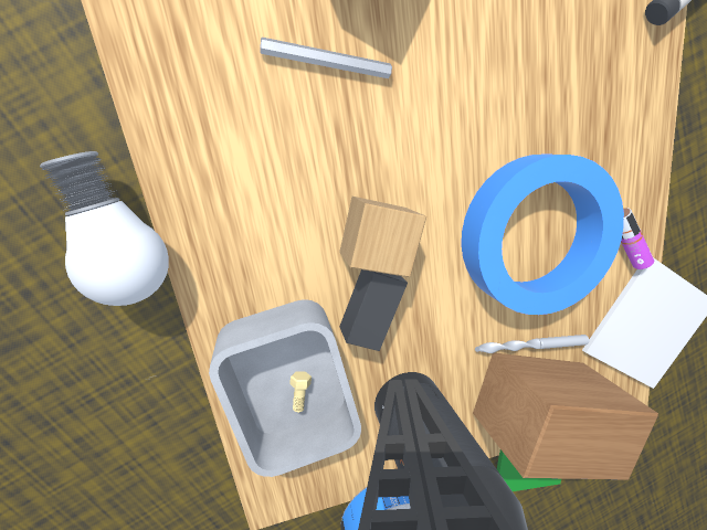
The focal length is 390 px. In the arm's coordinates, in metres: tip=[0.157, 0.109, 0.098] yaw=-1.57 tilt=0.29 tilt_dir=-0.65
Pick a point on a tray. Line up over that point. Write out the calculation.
Tray: pixel (271, 393)
Where the gripper would land: (336, 270)
Gap right in the image ≈ -0.049 m
Gap up in the image ≈ -0.085 m
Image right, in the arm's axes = (cos(yaw), sin(yaw)) = (cos(-1.57), sin(-1.57)) = (0.001, -1.000)
Image up, in the arm's axes = (-sin(yaw), cos(yaw)) = (1.000, 0.001)
Move = gap right × image right + gap up × image up = -0.049 × (0.001, -1.000) + (-0.085) × (1.000, 0.001) = (-0.085, 0.049) m
Target = tip + move = (0.157, 0.109) + (-0.085, 0.049) = (0.072, 0.158) m
Distance to move = √((-0.085)² + 0.049²) = 0.098 m
Lined up already (within 0.02 m)? 0.098 ≥ 0.02, so no
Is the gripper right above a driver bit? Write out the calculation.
Driver bit: pixel (325, 57)
Where the gripper would land: (336, 270)
Gap right in the image ≈ -0.003 m
Gap up in the image ≈ 0.126 m
Image right, in the arm's axes = (cos(yaw), sin(yaw)) = (cos(-1.57), sin(-1.57)) = (0.001, -1.000)
Image up, in the arm's axes = (-sin(yaw), cos(yaw)) = (1.000, 0.001)
Move = gap right × image right + gap up × image up = -0.003 × (0.001, -1.000) + 0.126 × (1.000, 0.001) = (0.126, 0.003) m
Target = tip + move = (0.157, 0.109) + (0.126, 0.003) = (0.283, 0.112) m
Distance to move = √(0.126² + 0.003²) = 0.126 m
Lined up (within 0.02 m)? 0.126 ≥ 0.02, so no
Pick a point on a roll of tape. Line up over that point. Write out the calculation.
Roll of tape: pixel (584, 247)
Where the gripper would land: (336, 270)
Gap right in the image ≈ 0.180 m
Gap up in the image ≈ 0.006 m
Image right, in the arm's axes = (cos(yaw), sin(yaw)) = (cos(-1.57), sin(-1.57)) = (0.001, -1.000)
Image up, in the arm's axes = (-sin(yaw), cos(yaw)) = (1.000, 0.001)
Move = gap right × image right + gap up × image up = 0.180 × (0.001, -1.000) + 0.006 × (1.000, 0.001) = (0.006, -0.180) m
Target = tip + move = (0.157, 0.109) + (0.006, -0.180) = (0.163, -0.071) m
Distance to move = √(0.006² + (-0.180)²) = 0.180 m
Lined up already (within 0.02 m)? 0.180 ≥ 0.02, so no
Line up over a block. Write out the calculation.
Block: pixel (371, 308)
Where the gripper would land: (336, 270)
Gap right in the image ≈ 0.018 m
Gap up in the image ≈ -0.019 m
Image right, in the arm's axes = (cos(yaw), sin(yaw)) = (cos(-1.57), sin(-1.57)) = (0.001, -1.000)
Image up, in the arm's axes = (-sin(yaw), cos(yaw)) = (1.000, 0.001)
Move = gap right × image right + gap up × image up = 0.018 × (0.001, -1.000) + (-0.019) × (1.000, 0.001) = (-0.019, -0.018) m
Target = tip + move = (0.157, 0.109) + (-0.019, -0.018) = (0.138, 0.091) m
Distance to move = √((-0.019)² + (-0.018)²) = 0.026 m
Lined up already (within 0.02 m)? 0.026 ≥ 0.02, so no
